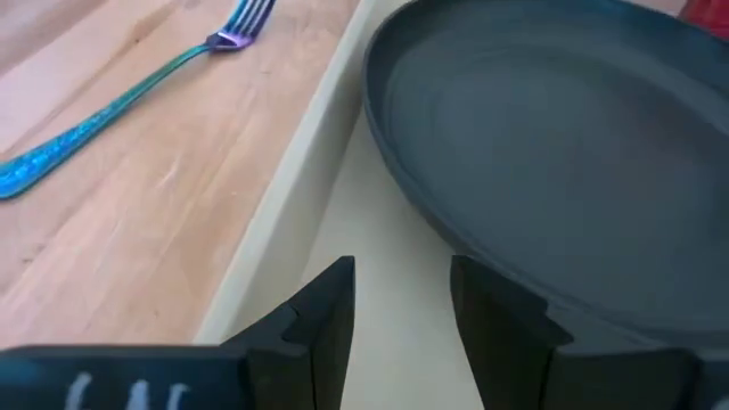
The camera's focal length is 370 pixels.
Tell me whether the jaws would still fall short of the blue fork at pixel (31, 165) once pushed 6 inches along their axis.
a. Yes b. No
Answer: b. No
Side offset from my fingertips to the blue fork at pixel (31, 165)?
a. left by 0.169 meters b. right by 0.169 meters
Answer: a. left by 0.169 meters
